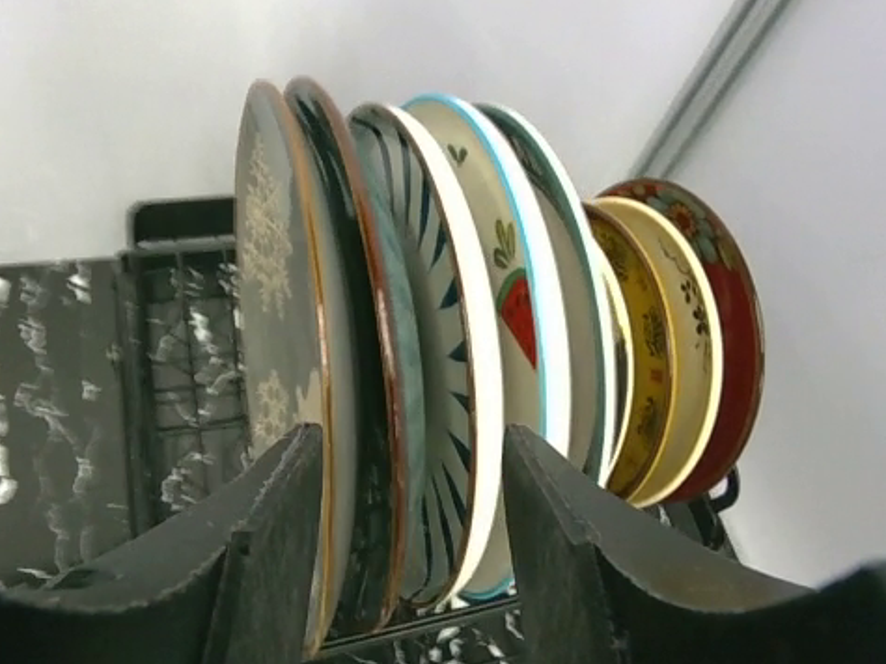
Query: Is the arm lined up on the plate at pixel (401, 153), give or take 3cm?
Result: Yes.
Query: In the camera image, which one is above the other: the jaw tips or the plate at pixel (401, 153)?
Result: The plate at pixel (401, 153).
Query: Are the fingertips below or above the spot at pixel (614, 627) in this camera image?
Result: Above.
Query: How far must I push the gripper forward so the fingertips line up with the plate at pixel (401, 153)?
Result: 11.9cm.
